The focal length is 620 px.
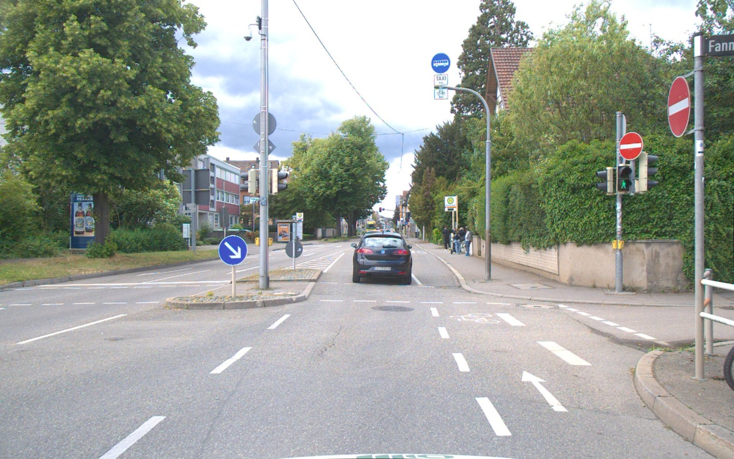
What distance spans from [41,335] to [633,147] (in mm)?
12143

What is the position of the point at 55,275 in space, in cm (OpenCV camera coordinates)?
(-1072, 161, 2082)

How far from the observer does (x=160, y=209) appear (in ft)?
138

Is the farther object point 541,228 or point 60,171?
point 60,171

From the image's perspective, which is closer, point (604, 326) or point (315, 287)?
point (604, 326)

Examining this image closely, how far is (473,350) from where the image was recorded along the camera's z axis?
799 centimetres

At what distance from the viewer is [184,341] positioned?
8769mm

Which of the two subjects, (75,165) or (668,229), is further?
(75,165)

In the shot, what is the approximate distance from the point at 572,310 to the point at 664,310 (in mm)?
1772

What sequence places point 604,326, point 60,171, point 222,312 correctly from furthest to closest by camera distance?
1. point 60,171
2. point 222,312
3. point 604,326

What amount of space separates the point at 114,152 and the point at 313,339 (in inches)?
808

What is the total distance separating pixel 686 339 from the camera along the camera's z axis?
891 cm

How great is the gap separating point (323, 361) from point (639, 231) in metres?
10.1

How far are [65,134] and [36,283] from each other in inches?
277

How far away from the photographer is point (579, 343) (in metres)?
8.53

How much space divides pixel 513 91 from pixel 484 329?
11838 mm

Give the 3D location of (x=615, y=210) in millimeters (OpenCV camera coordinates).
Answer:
(5879, -340, 14976)

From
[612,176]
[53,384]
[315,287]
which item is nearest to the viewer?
[53,384]

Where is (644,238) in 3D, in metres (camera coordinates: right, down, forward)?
(6.43, 0.29, 14.63)

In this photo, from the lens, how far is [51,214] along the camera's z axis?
38.4 metres

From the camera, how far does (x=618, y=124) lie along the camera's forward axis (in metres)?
17.7

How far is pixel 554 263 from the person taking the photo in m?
17.4

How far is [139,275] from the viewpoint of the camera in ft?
80.1
